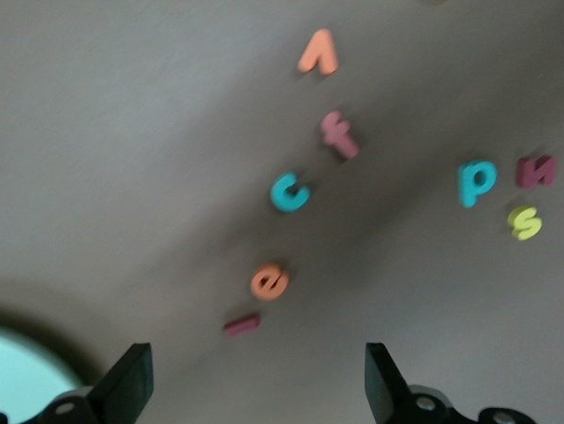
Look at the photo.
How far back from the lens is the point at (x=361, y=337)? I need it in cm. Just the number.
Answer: 30.1
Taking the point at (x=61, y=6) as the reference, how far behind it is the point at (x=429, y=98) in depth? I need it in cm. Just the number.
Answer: 3.7
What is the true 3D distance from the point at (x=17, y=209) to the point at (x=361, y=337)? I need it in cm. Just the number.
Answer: 27.4
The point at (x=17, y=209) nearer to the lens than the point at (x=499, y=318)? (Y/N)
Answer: Y
